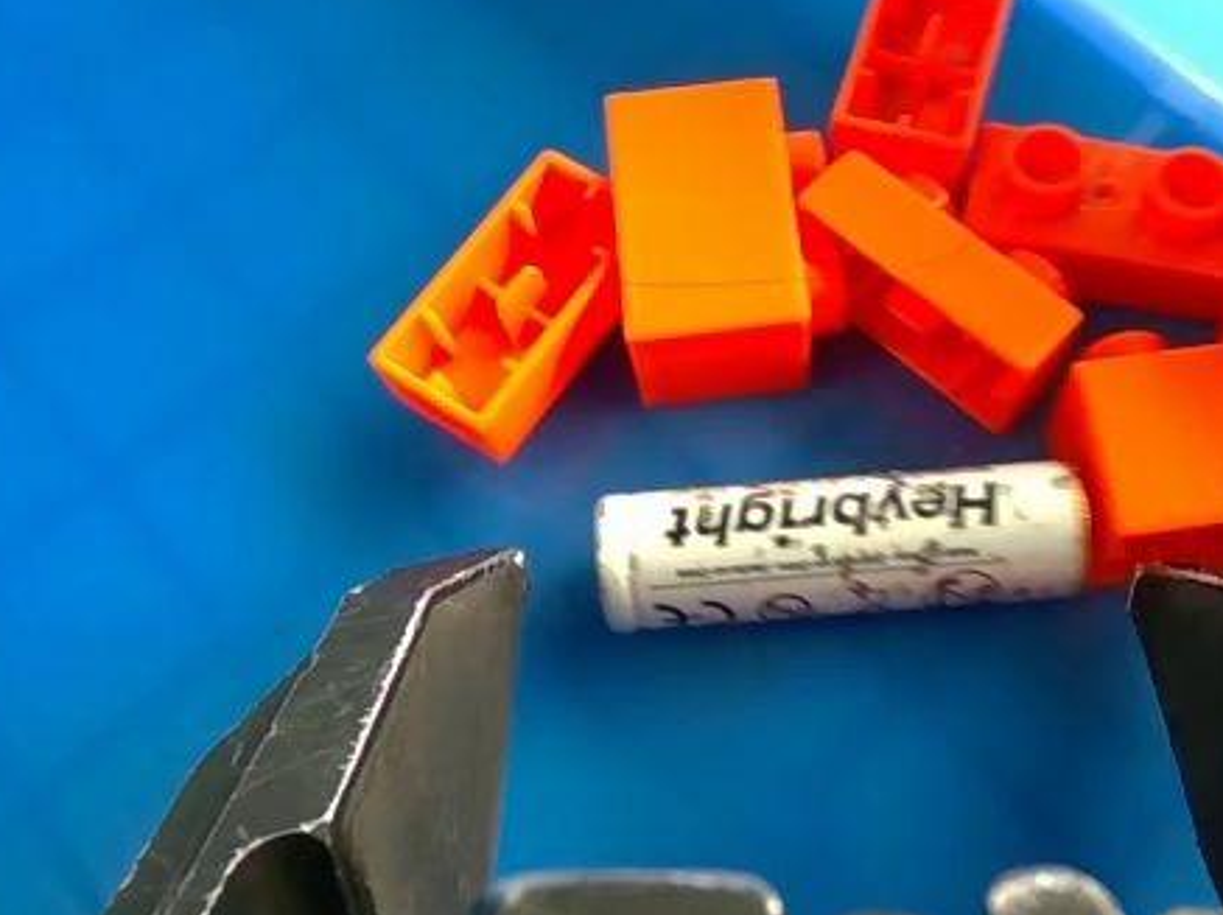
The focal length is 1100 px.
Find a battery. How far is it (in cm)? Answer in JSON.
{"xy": [986, 533], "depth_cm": 11.0}
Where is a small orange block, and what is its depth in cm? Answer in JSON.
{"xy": [516, 314], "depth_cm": 12.4}
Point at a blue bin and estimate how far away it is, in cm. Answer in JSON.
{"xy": [191, 132], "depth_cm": 14.5}
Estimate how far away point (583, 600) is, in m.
0.123
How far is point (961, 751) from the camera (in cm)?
11.6
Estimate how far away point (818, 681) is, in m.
0.119
